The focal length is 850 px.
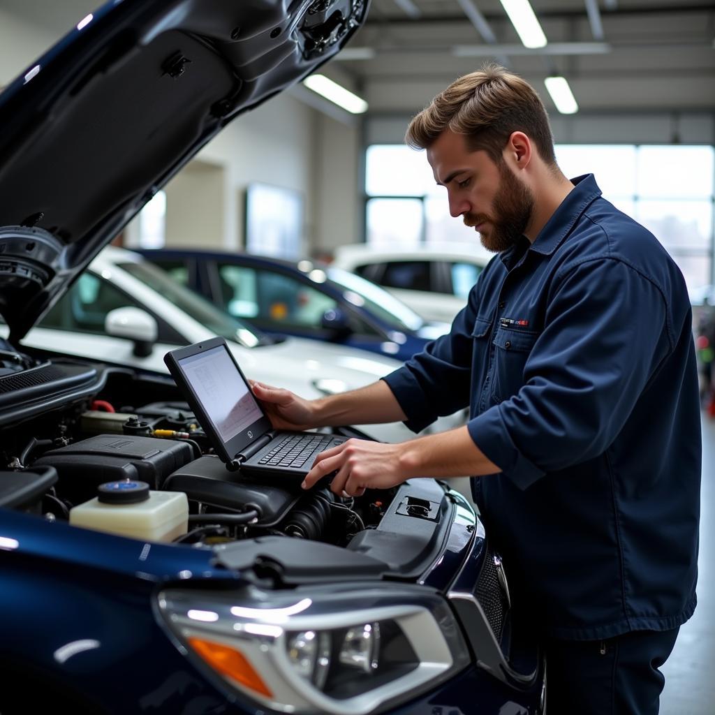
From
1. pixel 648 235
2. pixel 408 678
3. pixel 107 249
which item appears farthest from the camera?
pixel 107 249

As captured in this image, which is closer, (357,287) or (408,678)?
(408,678)

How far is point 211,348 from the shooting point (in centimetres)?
209

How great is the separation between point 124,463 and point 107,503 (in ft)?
0.90

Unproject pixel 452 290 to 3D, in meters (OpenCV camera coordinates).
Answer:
(0.90, -0.63, 8.02)

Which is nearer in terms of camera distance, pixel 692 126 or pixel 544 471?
pixel 544 471

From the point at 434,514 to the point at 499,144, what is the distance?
806 millimetres

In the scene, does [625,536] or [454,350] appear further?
[454,350]

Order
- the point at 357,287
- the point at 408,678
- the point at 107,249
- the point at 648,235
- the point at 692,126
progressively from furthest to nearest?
the point at 692,126, the point at 357,287, the point at 107,249, the point at 648,235, the point at 408,678

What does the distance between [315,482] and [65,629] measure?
60 cm

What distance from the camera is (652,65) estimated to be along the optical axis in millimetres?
13523

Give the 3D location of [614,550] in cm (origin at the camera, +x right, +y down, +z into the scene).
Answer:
(51, 38, 168)

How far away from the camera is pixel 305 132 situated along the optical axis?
14930 millimetres

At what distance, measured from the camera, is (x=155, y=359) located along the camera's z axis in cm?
390

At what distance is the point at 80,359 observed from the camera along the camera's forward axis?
272cm

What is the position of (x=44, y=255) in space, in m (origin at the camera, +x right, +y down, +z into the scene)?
(-0.86, -0.28, 2.33)

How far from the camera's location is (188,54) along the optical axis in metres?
1.94

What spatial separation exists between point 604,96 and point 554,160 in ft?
43.2

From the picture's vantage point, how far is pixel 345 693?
49.9 inches

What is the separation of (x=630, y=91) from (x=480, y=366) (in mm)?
13259

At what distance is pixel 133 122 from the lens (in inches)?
81.0

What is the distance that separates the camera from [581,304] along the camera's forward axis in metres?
1.57

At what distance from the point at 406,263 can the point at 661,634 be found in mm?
6626
